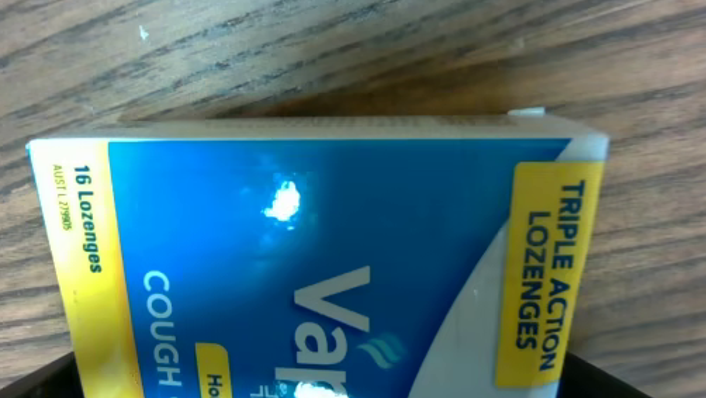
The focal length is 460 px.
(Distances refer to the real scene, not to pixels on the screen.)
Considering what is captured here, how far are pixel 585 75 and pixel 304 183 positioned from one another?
0.058 m

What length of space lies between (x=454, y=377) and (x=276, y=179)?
0.131 feet

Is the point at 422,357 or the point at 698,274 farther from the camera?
the point at 698,274

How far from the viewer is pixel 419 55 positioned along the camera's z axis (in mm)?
85

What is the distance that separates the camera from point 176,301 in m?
0.068

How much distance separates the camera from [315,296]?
0.066 meters

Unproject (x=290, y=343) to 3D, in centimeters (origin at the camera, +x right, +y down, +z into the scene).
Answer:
(-1.0, 2.2, 6.9)

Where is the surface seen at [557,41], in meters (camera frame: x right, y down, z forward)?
(0.036, -0.028, 0.084)

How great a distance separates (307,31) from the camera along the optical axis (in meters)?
0.083

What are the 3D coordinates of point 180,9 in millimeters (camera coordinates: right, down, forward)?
(-32, -35, 82)

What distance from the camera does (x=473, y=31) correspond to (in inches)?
3.30

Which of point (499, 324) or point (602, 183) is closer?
point (499, 324)

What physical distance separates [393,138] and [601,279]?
0.210ft

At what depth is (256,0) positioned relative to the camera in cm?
8.2

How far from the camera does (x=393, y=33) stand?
0.084 metres

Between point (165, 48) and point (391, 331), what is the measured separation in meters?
0.065

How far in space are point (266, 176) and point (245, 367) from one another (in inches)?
1.23

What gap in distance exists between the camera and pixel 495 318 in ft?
0.219

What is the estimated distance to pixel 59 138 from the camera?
0.063 meters
